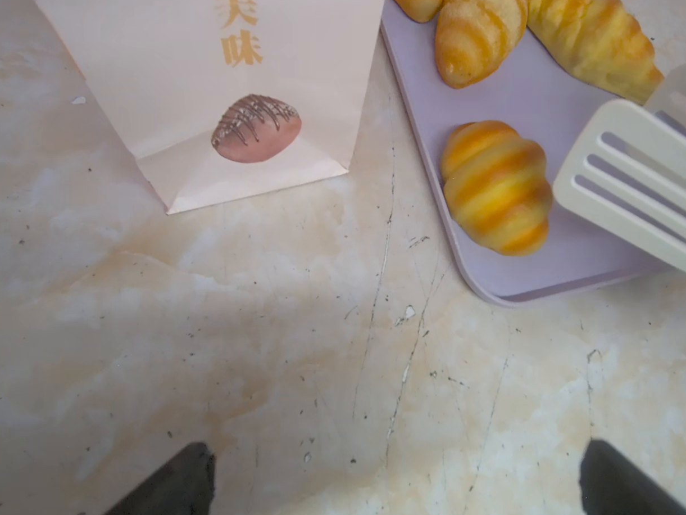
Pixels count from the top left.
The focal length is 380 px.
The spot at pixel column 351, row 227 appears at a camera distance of 9.3 inches.
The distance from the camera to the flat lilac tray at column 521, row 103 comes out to 11.6 inches.
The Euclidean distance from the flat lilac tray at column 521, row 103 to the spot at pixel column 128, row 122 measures 10.9 inches.
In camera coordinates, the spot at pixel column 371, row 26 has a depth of 6.0 inches.
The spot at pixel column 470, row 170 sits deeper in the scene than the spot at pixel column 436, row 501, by 1.3 inches.
